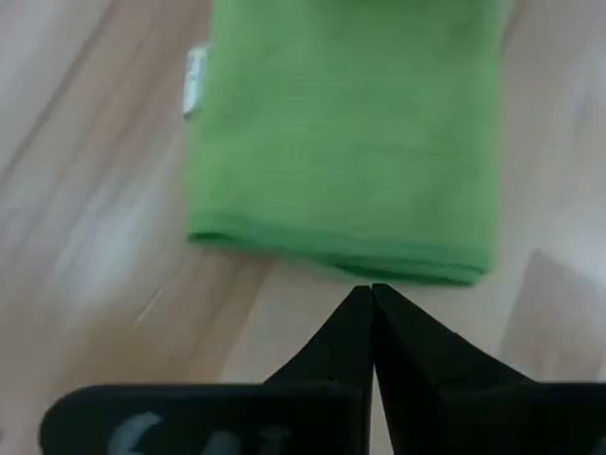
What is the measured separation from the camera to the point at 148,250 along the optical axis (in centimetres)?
12.2

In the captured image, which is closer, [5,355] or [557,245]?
[5,355]

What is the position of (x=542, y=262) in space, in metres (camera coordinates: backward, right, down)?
(-0.149, 0.091, 0.013)

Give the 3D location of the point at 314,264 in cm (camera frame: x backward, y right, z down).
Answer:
(-13.1, 0.4, 1.2)

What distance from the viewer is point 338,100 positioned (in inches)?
4.64

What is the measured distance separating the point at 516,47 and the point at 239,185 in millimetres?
126

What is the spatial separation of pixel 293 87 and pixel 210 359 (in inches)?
3.27

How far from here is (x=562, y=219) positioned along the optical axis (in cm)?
15.3

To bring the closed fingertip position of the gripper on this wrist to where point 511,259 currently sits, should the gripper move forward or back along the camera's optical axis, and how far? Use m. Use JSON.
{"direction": "forward", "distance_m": 0.038}

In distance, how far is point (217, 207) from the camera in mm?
114

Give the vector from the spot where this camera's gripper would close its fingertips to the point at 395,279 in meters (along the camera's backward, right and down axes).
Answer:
(-0.027, 0.014, -0.003)

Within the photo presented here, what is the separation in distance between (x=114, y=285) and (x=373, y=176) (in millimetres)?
80

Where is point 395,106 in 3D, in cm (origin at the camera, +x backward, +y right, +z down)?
(-11.9, 2.7, -3.5)

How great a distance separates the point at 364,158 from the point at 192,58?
0.207 feet

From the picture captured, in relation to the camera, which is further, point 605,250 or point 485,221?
point 605,250

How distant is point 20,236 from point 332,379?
0.101 meters

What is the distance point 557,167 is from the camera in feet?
0.508

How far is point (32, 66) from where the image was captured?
0.397ft

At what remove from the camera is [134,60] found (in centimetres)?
12.7

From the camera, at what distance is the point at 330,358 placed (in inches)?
2.55

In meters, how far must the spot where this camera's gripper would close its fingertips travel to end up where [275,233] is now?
0.031

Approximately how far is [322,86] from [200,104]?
38 millimetres

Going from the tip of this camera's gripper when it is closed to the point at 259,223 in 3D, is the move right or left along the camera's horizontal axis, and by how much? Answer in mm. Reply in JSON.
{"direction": "left", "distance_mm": 29}

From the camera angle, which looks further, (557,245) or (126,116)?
(557,245)

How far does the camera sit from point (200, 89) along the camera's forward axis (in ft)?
0.419
